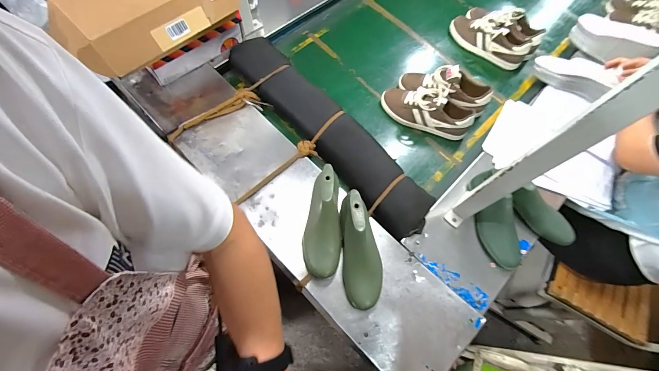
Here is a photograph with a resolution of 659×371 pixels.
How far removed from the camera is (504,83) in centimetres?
105.8

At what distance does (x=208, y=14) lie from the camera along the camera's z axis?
0.735 m

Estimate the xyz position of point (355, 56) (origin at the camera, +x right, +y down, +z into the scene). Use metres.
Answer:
(0.092, -0.458, 1.042)

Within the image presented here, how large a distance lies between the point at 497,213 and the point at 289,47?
82.8 centimetres

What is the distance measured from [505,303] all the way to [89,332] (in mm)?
1396

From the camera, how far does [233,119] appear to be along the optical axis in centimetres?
84.1

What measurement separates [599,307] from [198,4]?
4.553ft

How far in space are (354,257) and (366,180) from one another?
0.215 m

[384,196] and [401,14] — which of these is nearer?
[384,196]

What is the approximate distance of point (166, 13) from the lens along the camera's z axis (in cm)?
68.7

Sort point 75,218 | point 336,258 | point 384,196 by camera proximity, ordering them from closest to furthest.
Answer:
1. point 75,218
2. point 336,258
3. point 384,196

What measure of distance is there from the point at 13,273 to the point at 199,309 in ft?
1.042

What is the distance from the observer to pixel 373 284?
633mm

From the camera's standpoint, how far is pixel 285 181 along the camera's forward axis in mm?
769

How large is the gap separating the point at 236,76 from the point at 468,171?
0.763m

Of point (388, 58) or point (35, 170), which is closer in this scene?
point (35, 170)

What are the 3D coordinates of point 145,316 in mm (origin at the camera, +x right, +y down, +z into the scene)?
(-162, 116, 258)

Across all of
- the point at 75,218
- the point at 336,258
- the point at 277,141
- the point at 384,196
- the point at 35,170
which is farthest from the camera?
the point at 277,141

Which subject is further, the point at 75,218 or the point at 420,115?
the point at 420,115

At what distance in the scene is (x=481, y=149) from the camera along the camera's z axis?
2.741ft

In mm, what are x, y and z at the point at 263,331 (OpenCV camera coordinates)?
(-79, 173, 348)

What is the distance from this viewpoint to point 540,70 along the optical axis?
94.6 cm

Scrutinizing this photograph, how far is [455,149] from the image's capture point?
876 mm
